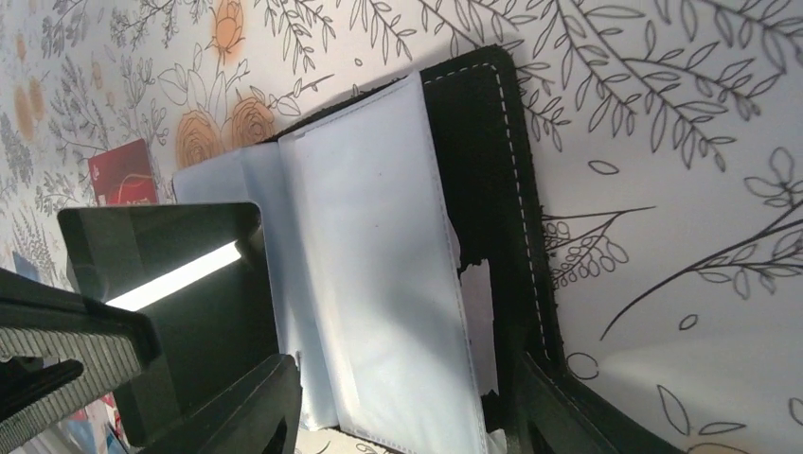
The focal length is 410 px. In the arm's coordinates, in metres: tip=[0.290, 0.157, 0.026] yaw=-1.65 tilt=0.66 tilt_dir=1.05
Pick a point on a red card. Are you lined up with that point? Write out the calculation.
Red card: pixel (121, 172)
Where the gripper would land if lowered vertically: (433, 359)
Offset right in the image ≈ -0.206 m
Offset up in the image ≈ 0.045 m
Image right, in the arm's axes = (cos(yaw), sin(yaw)) = (cos(-1.65), sin(-1.65)) = (-0.079, -0.997)
Image up, in the arm's axes = (-sin(yaw), cos(yaw)) = (0.997, -0.079)
Move = offset right × image right + offset up × image up = -0.206 × (-0.079, -0.997) + 0.045 × (0.997, -0.079) = (0.061, 0.202) m
Target = tip + move = (0.290, 0.157) + (0.061, 0.202) = (0.351, 0.359) m
Distance to move = √(0.061² + 0.202²) = 0.211 m
Lined up (within 0.02 m)? 0.211 ≥ 0.02, so no
